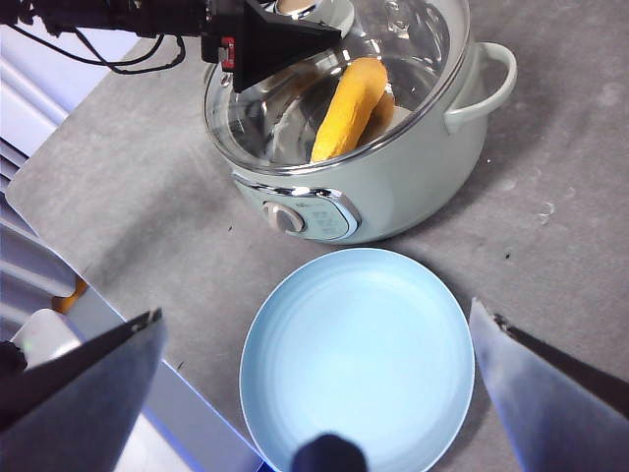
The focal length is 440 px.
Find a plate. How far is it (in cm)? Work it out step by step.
Pixel: (359, 353)
Endpoints: (357, 249), (357, 445)
Span in the image = 445 - 249 = 196 px
Real span ≈ 16.4 cm
Distance = focal length · real span / span in the image = 440 · 16.4 / 196 = 36.8 cm
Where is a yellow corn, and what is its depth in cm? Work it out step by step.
Pixel: (359, 92)
Endpoints: (330, 104), (366, 122)
Span in the image = √((366 - 330)² + (122 - 104)²) = 40 px
Real span ≈ 3.8 cm
Distance = focal length · real span / span in the image = 440 · 3.8 / 40 = 41.8 cm
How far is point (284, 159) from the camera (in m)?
0.474
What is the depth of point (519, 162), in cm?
41.7
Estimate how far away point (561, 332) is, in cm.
33.6
